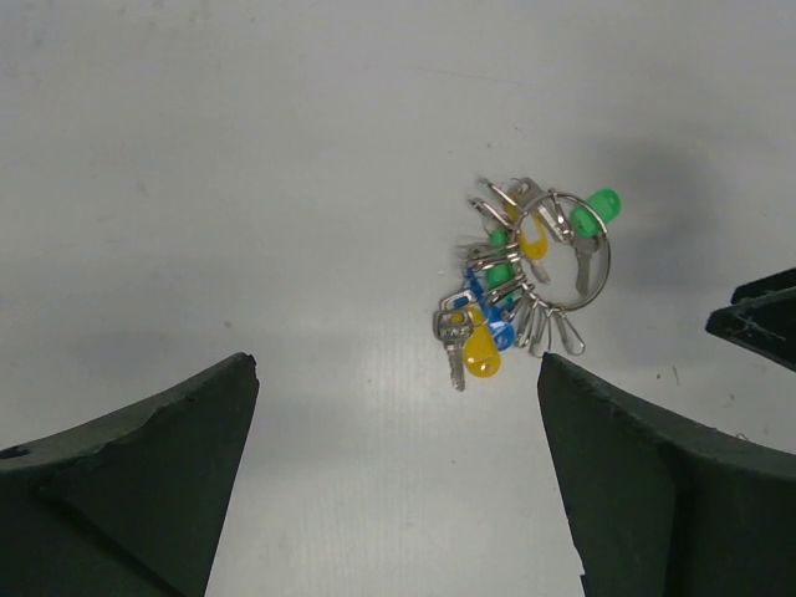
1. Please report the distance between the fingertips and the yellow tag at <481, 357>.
~0.177 m
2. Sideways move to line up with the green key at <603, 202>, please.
right 0.148 m
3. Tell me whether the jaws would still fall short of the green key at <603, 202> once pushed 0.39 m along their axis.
no
